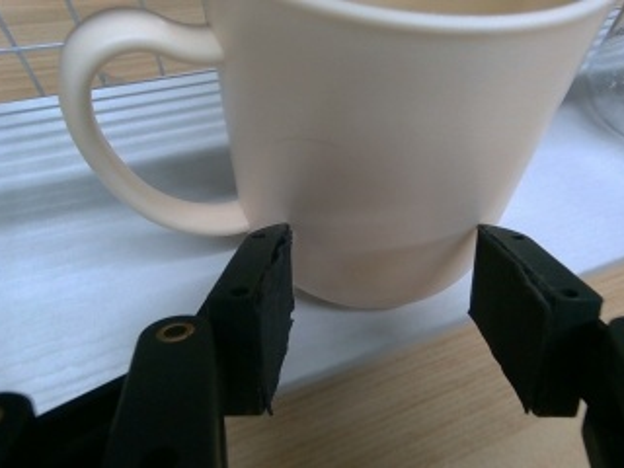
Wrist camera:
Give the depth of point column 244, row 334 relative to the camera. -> 71mm.
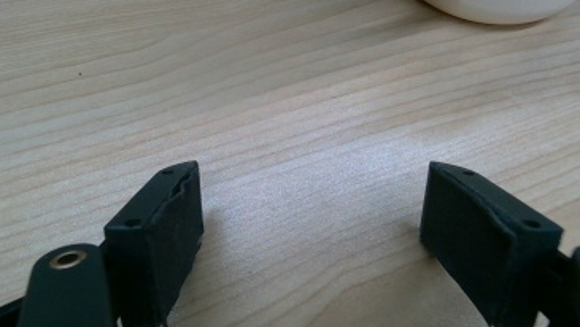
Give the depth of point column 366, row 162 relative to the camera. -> 119mm.
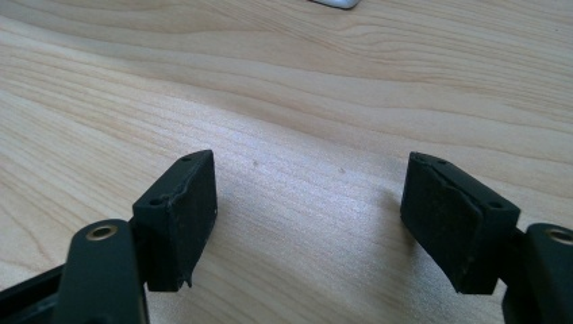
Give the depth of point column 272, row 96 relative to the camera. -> 131mm.
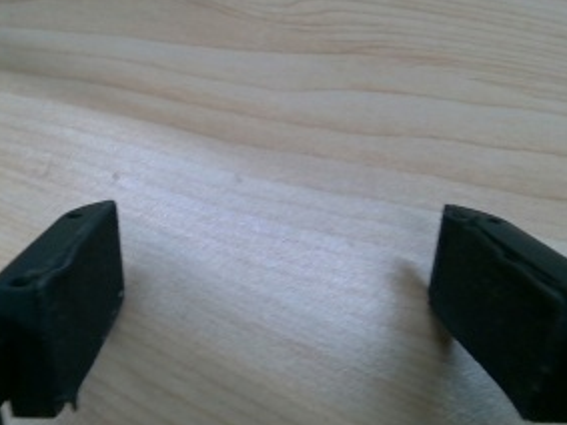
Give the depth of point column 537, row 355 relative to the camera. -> 67mm.
